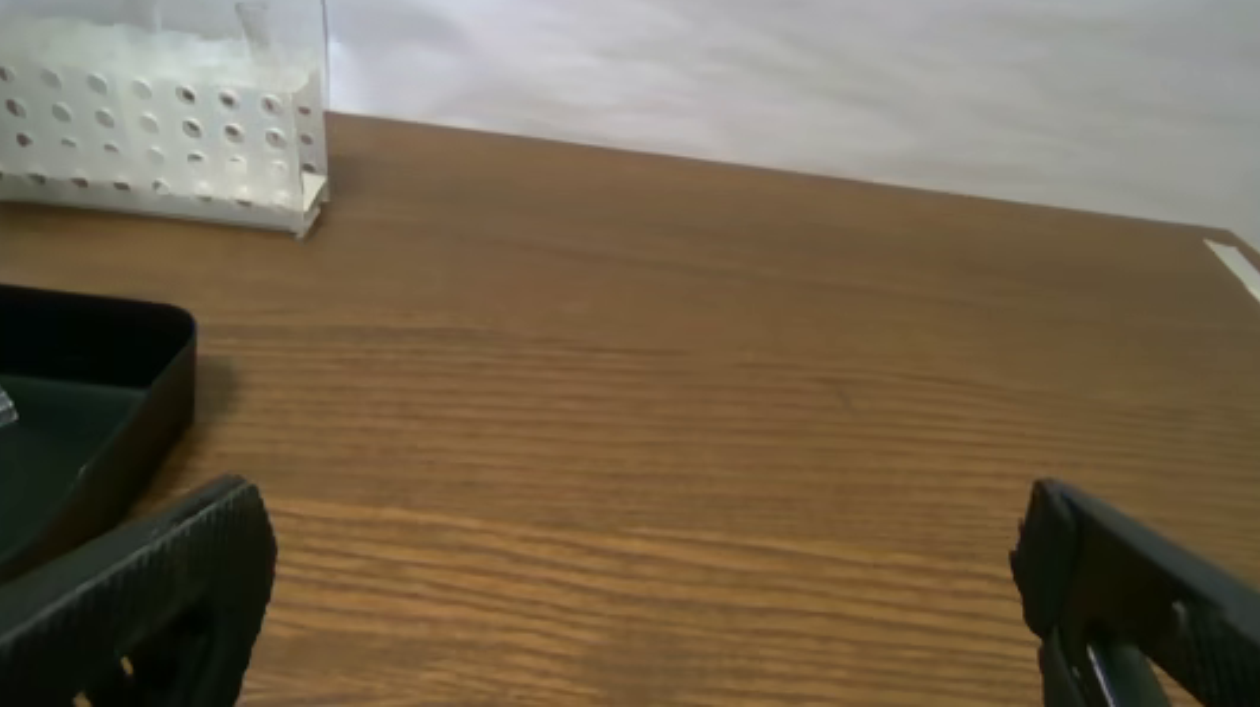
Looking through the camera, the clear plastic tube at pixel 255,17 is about 0.560 m away.
